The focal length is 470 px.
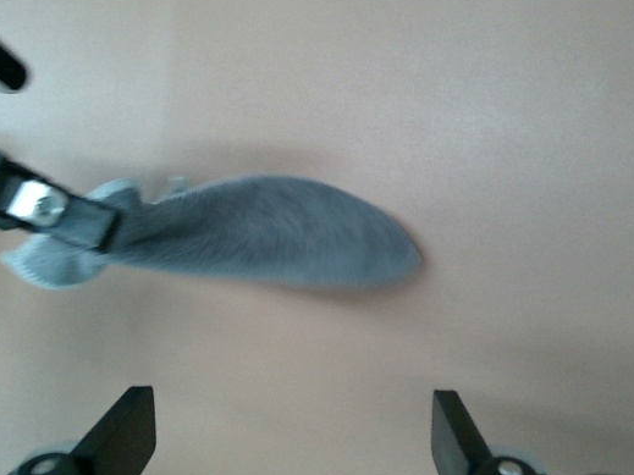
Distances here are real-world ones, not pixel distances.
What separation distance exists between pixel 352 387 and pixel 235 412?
0.149 metres

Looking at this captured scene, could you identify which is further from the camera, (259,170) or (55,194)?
(259,170)

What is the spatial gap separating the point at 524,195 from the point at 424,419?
22.8 cm

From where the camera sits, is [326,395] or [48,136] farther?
[48,136]

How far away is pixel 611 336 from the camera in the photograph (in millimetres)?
382

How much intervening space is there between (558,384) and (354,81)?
33.4cm

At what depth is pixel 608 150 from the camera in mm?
375

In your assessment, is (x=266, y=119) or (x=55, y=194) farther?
(x=266, y=119)

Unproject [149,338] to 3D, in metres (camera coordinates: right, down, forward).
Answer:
(-0.205, 0.124, 0.587)

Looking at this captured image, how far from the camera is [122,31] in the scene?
58.3 cm

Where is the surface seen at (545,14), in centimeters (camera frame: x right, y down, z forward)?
(19.4, -19.0, 38.9)

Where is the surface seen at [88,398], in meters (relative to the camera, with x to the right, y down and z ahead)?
(-0.303, 0.214, 0.635)

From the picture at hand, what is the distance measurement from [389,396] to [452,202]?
19.8cm

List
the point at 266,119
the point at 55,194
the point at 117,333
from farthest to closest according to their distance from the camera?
1. the point at 117,333
2. the point at 266,119
3. the point at 55,194

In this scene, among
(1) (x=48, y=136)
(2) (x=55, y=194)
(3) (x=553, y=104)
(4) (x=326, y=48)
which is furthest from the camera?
(1) (x=48, y=136)

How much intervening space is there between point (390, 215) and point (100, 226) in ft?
0.830

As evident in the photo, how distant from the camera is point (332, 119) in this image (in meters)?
0.474

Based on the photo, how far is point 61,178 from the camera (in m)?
0.639

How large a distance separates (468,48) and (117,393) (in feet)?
1.880

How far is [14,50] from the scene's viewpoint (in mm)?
668

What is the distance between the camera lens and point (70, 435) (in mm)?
653

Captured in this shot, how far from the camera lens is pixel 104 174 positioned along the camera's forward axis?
1.987 ft

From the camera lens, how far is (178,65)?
55.0cm
